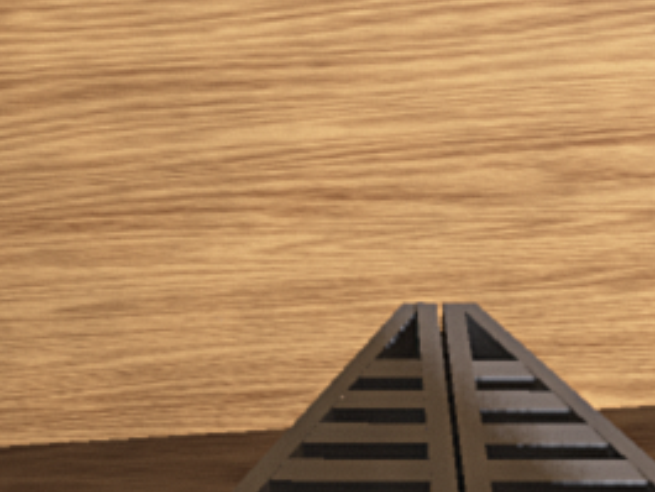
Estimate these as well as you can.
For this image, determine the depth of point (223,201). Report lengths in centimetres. approximately 39.5 cm
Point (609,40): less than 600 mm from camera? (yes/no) yes
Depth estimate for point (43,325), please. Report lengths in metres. approximately 0.446 m
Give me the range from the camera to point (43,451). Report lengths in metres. approximately 0.786 m
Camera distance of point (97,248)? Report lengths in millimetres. approximately 414 mm
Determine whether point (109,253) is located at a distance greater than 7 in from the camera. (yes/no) yes
